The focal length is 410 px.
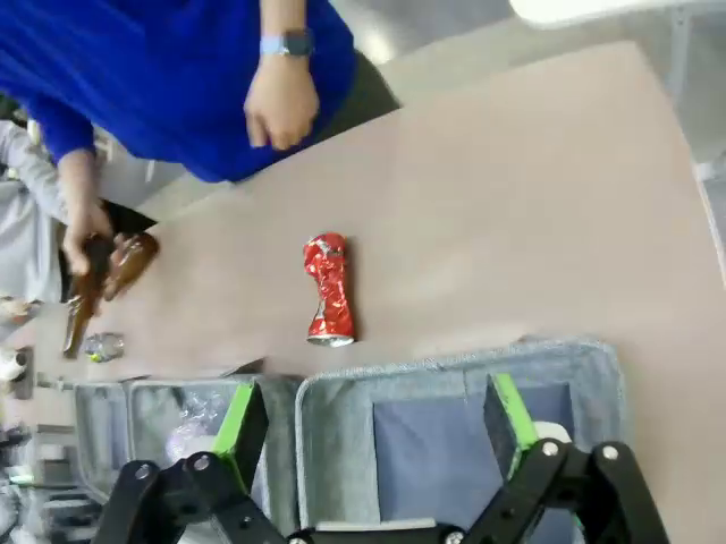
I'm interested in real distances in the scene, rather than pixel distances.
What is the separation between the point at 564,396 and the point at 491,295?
121 mm

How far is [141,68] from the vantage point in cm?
41.9

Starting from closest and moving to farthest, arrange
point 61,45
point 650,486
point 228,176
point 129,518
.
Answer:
point 129,518
point 650,486
point 61,45
point 228,176

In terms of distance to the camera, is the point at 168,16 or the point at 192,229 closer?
the point at 168,16

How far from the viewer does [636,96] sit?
0.334 m

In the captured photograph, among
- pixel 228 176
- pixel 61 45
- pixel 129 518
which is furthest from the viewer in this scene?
pixel 228 176

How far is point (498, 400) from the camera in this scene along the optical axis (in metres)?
0.119

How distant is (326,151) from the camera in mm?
548

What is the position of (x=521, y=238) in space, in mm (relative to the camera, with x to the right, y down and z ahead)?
(156, -41, 383)

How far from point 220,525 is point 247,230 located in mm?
561

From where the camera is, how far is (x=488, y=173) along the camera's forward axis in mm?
415

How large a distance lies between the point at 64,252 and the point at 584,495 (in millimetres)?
1143

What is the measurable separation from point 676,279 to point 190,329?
2.169 ft

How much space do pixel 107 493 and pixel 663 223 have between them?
37.77 inches

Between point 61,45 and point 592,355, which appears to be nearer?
point 592,355

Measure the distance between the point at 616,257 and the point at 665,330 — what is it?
0.269 ft

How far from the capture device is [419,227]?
17.60 inches

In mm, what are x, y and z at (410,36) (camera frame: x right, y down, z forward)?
(197, -1017, 1499)

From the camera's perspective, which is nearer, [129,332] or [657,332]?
[657,332]

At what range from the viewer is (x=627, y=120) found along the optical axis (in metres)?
0.338

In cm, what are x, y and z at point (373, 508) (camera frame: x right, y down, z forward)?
(1.1, 24.1, 38.8)

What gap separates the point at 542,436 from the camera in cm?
9.9

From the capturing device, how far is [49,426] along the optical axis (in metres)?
1.836
